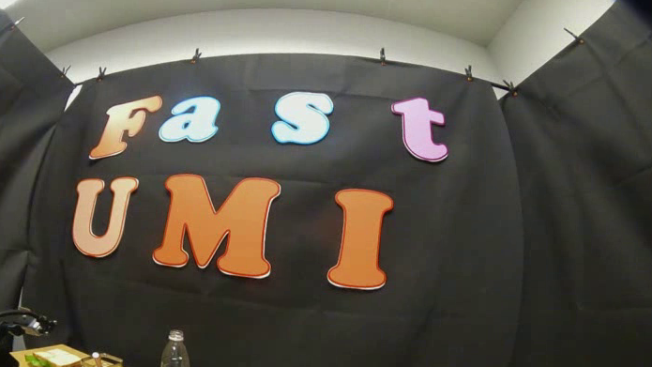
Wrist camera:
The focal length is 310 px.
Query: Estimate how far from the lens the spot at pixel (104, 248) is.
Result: 65.8 centimeters
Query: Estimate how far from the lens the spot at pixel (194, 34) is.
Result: 168.8 centimeters
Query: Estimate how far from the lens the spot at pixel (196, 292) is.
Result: 63.5 centimeters
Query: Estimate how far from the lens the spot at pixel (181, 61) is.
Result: 97.5 centimeters
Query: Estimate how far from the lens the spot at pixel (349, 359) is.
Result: 60.6 centimeters
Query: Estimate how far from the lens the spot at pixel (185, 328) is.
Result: 60.3 centimeters
